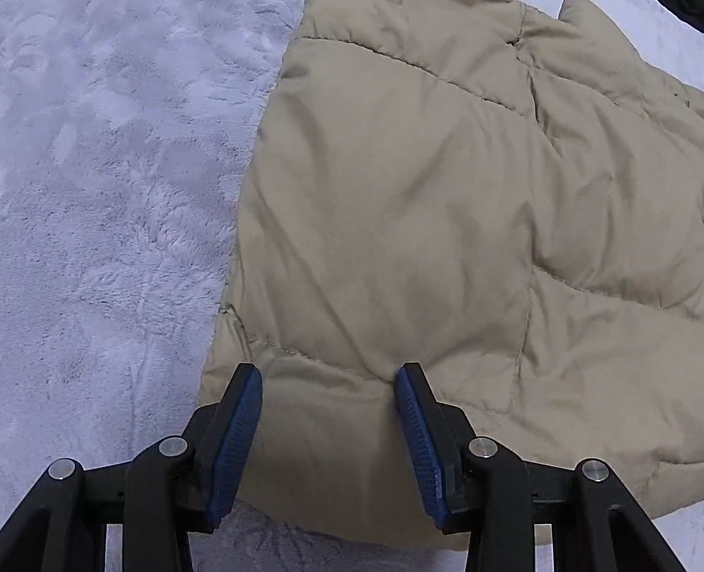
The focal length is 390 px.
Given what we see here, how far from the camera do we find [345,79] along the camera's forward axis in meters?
0.128

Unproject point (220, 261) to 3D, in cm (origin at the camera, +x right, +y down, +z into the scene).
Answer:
(-5.3, -1.0, 15.2)

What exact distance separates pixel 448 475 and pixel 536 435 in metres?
0.073

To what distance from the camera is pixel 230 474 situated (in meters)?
0.077

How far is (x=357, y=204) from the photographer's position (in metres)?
0.123

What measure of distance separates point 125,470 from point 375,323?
0.083m

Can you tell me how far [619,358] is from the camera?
13.5 centimetres

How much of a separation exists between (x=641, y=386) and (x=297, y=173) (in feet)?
0.558

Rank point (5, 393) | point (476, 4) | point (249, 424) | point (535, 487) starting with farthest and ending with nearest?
point (476, 4) → point (5, 393) → point (249, 424) → point (535, 487)

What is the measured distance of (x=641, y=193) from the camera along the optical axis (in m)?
0.140

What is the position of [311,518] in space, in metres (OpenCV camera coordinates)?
(-0.013, 0.080, 0.115)

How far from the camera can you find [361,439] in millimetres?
115

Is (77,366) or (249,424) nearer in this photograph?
(249,424)

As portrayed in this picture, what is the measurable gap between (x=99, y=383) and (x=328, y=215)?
109mm

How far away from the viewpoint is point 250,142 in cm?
16.8

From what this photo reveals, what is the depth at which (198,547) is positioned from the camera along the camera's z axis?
0.381ft

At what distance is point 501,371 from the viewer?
129 millimetres

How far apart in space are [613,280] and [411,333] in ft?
0.315

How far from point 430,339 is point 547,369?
51 millimetres

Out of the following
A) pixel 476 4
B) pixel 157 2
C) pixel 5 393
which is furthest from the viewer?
pixel 157 2

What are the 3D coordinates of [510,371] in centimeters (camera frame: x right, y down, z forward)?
(5.7, 3.1, 13.0)

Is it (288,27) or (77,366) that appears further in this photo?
(288,27)

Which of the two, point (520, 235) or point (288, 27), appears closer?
point (520, 235)
